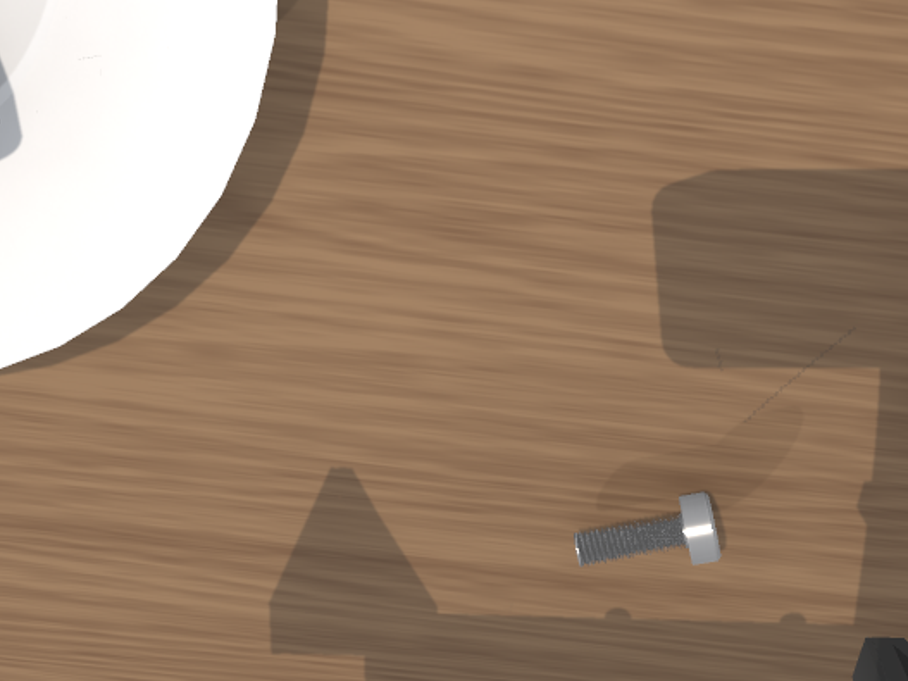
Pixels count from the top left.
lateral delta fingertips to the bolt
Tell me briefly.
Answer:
Just about 52 mm right.
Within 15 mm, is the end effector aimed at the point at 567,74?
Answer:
no
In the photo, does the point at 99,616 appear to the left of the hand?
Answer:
yes
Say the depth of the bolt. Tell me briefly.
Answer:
Approximately 273 mm.
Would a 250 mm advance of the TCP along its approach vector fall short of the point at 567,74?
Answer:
no
